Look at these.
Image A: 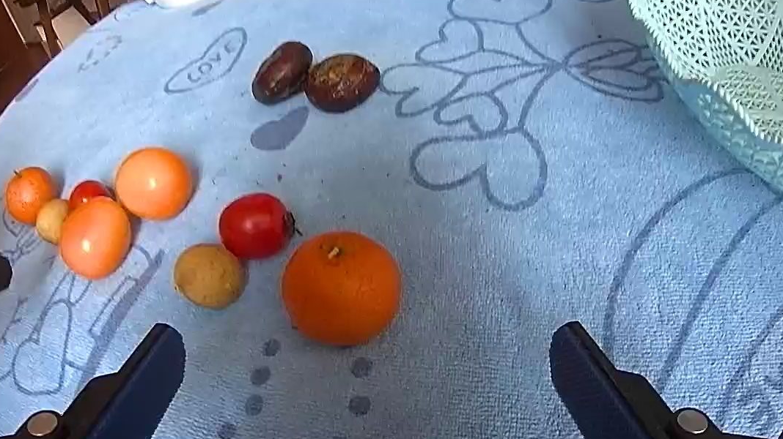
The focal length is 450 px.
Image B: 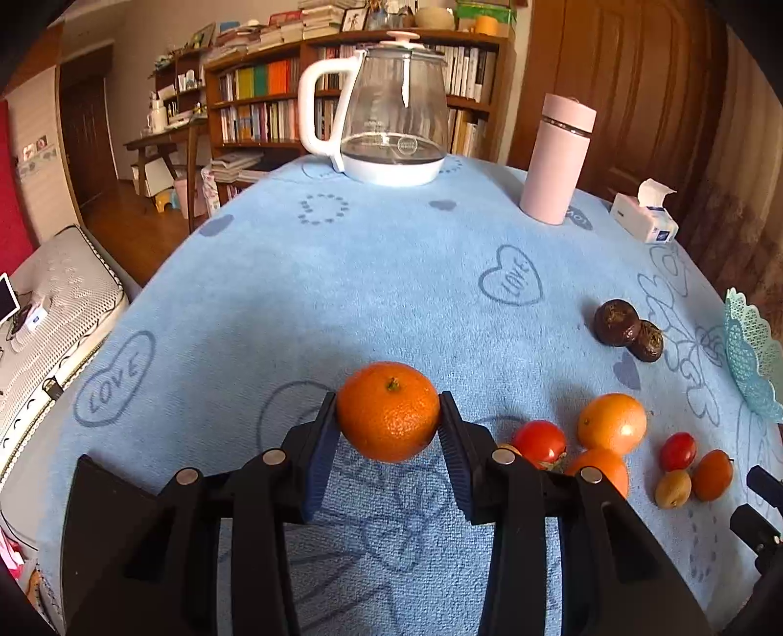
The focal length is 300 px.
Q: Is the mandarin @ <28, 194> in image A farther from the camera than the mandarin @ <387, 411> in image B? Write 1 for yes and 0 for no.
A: 1
